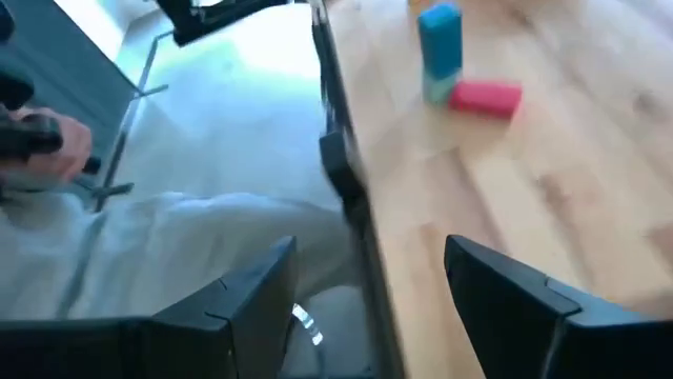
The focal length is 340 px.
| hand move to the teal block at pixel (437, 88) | 8.3 cm right; 3.0 cm up; 26.1 cm forward |
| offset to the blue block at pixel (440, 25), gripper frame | 7.1 cm right; 8.5 cm up; 22.3 cm forward |
